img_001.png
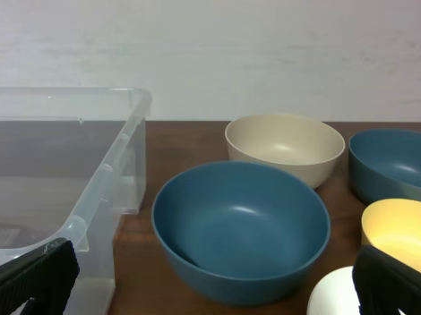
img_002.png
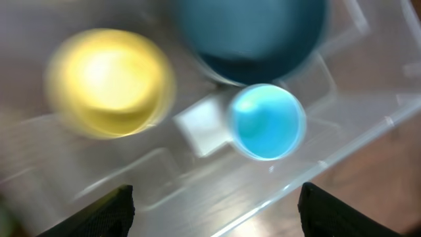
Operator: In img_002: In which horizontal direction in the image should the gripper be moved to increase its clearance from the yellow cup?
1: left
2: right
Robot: 2
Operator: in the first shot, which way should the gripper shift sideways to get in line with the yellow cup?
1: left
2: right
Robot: 2
